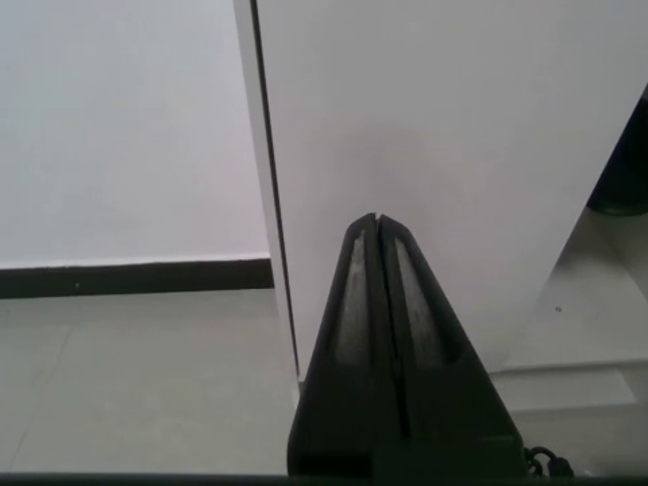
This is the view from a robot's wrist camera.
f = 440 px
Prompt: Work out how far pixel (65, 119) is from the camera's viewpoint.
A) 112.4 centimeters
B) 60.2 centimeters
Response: B

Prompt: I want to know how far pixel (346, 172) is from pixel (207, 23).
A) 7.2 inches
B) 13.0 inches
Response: B

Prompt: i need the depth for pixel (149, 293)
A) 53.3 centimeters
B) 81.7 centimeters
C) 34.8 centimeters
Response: B

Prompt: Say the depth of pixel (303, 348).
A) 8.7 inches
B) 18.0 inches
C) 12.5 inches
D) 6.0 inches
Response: B

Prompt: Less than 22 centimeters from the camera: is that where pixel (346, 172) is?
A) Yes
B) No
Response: B

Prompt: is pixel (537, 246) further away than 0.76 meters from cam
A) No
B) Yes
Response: A

